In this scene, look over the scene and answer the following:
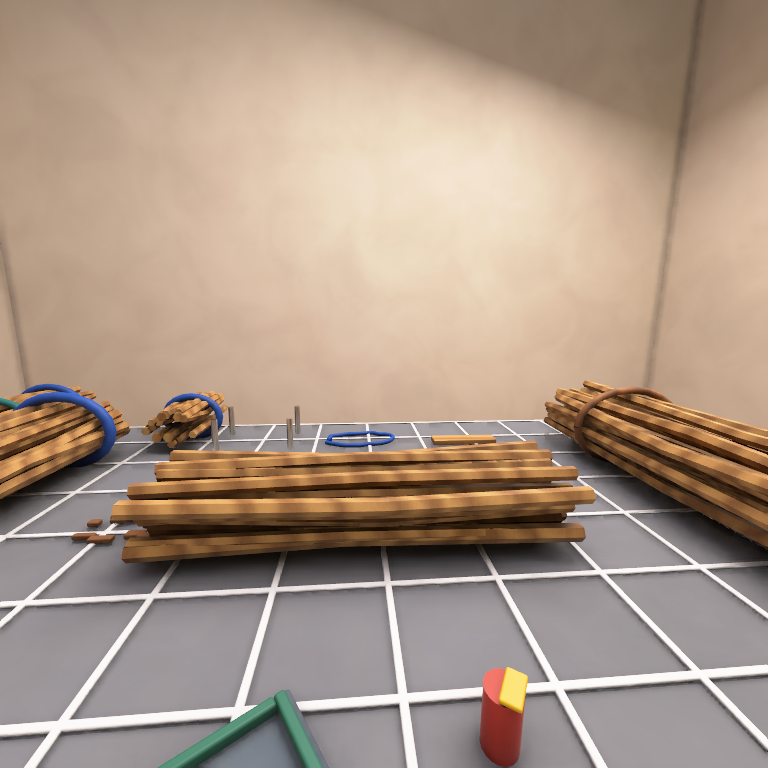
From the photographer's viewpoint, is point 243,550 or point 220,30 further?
point 220,30

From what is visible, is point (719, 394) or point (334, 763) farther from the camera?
point (719, 394)

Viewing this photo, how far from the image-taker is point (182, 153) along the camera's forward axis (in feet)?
5.866

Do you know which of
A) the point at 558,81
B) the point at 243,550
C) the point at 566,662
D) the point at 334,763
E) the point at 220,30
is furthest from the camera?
the point at 558,81

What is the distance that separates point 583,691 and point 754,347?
2.081 metres

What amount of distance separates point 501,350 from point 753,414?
3.691 feet

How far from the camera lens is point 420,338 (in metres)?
2.050

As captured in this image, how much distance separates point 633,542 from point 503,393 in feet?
5.946

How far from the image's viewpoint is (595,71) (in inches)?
73.90

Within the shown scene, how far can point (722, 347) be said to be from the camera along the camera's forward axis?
5.782 ft

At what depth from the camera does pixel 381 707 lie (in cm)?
22.5

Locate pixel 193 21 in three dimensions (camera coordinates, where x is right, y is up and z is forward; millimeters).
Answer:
(-880, 1675, 1695)

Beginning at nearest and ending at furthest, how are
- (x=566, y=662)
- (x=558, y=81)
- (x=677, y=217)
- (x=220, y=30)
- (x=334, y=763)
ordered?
(x=334, y=763), (x=566, y=662), (x=220, y=30), (x=558, y=81), (x=677, y=217)

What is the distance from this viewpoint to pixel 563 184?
6.445 ft

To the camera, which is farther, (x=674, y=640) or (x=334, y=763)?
(x=674, y=640)

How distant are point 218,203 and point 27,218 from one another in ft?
2.984

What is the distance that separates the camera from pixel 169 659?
0.839ft

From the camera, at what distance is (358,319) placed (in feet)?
6.569

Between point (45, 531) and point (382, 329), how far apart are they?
172.2 centimetres

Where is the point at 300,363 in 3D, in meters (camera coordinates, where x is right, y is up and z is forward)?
(-0.460, 0.113, 2.019)

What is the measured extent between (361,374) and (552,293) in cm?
116.8

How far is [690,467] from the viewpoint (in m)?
0.460

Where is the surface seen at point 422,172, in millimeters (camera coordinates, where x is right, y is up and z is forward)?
(199, 1092, 1895)
